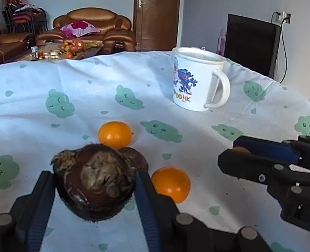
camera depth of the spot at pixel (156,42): 4.2 m
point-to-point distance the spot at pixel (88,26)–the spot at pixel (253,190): 3.5 m
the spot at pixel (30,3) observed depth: 3.4 m
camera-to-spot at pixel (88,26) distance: 3.1 m
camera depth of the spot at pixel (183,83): 0.4 m
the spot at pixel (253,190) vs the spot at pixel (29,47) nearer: The spot at pixel (253,190)
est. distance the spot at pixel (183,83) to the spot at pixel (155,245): 0.3 m
